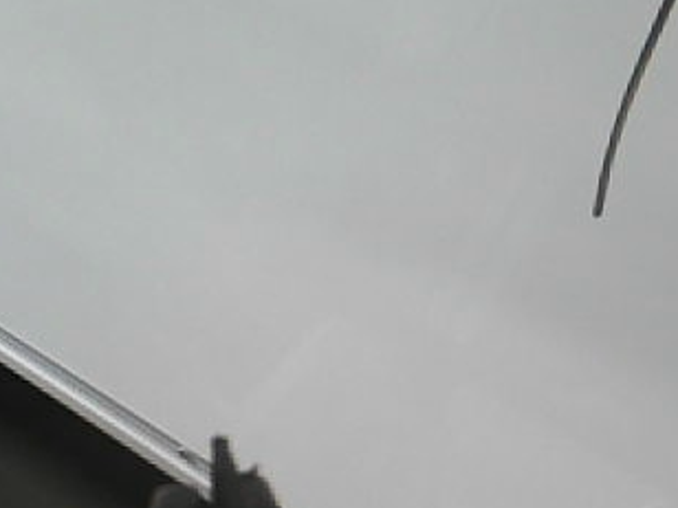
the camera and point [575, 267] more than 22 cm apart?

yep

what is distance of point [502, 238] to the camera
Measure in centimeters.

Around 40.1 cm.

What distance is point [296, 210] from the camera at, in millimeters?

I'd say 439 mm.

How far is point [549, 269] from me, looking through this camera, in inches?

Roughly 15.6 in.

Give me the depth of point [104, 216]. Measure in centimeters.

Somewhere near 48.7 cm.

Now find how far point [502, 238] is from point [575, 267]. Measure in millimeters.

27 mm or so.

